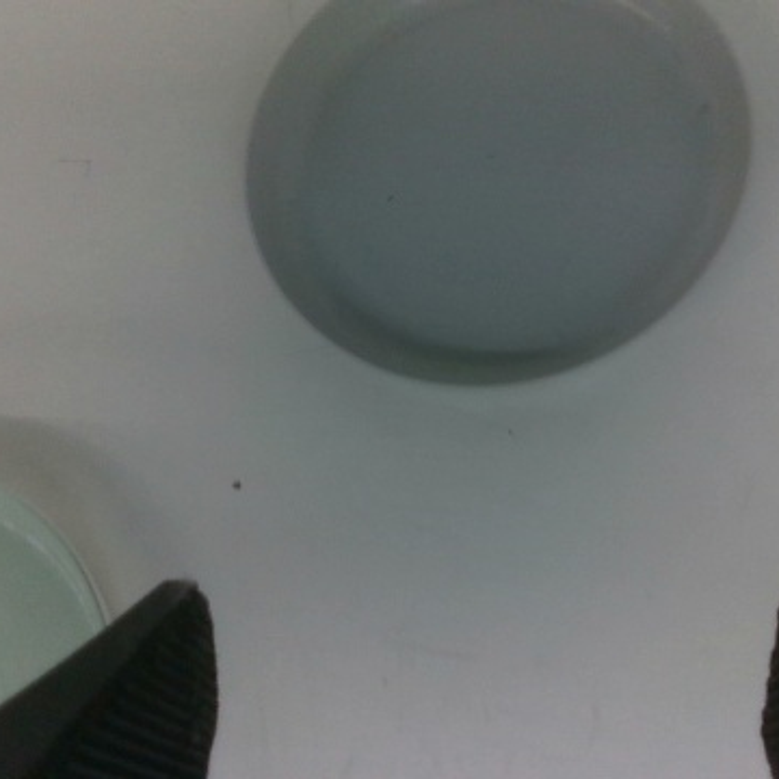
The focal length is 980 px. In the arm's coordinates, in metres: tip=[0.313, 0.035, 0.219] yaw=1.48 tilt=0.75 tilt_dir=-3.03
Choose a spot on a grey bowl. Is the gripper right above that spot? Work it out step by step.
Grey bowl: at (498, 154)
Spot straight below the gripper: (580, 737)
Offset right in the picture: about -0.019 m
Offset up in the picture: about 0.211 m
Picture right, in the arm's axes = (cos(yaw), sin(yaw)) = (cos(1.48), sin(1.48)) = (0.091, 0.996)
Picture up, in the arm's axes = (-sin(yaw), cos(yaw)) = (-0.996, 0.091)
Move = offset right * picture right + offset up * picture up = -0.019 * (0.091, 0.996) + 0.211 * (-0.996, 0.091) = (-0.212, 0.000) m
Goal = tip + move = (0.313, 0.035) + (-0.212, 0.000) = (0.101, 0.035) m
Length of the move = sqrt((-0.212)^2 + 0.000^2) = 0.212 m
Lined up (within 0.02 m)? 0.212 >= 0.02, so no
